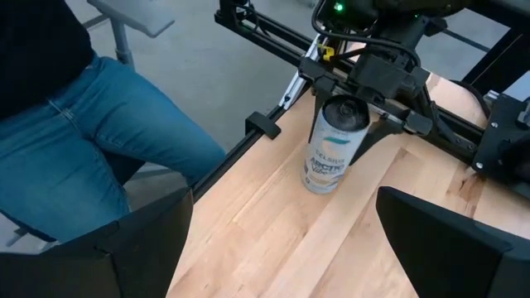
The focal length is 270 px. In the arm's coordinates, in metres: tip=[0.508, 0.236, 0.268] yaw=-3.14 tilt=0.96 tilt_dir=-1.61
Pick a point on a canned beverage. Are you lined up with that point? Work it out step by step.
Canned beverage: at (343, 117)
Where the gripper would land if it went straight down: (257, 288)
Gap right in the image ≈ 0.083 m
Gap up in the image ≈ 0.148 m
Image right, in the arm's axes = (cos(yaw), sin(yaw)) = (cos(-3.14), sin(-3.14)) = (-1.000, -0.002)
Image up, in the arm's axes = (-sin(yaw), cos(yaw)) = (0.002, -1.000)
Move = gap right × image right + gap up × image up = 0.083 × (-1.000, -0.002) + 0.148 × (0.002, -1.000) = (-0.083, -0.148) m
Target = tip + move = (0.508, 0.236) + (-0.083, -0.148) = (0.425, 0.088) m
Distance to move = √((-0.083)² + (-0.148)²) = 0.170 m
Lined up (within 0.02 m)? 0.170 ≥ 0.02, so no
